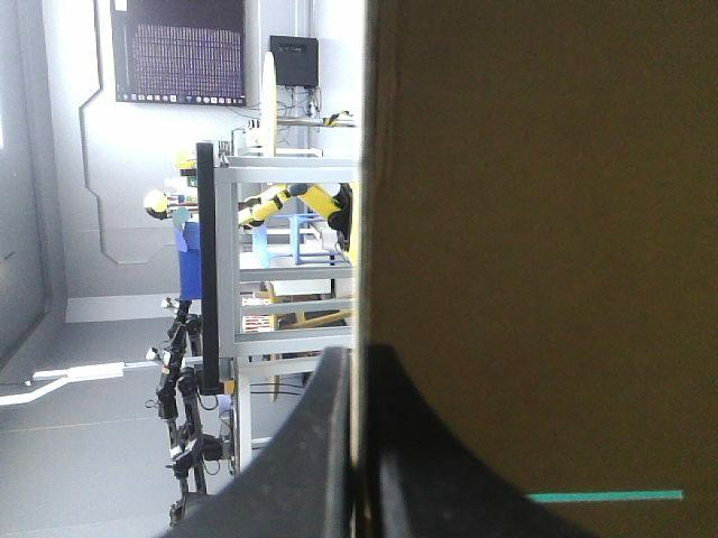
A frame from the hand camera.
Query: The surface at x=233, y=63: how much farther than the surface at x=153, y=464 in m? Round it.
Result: 1.4 m
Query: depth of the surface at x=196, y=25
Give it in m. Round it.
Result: 4.4 m
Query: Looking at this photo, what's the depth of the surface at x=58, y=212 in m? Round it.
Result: 4.6 m
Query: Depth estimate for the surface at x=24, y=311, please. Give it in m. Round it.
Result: 4.2 m
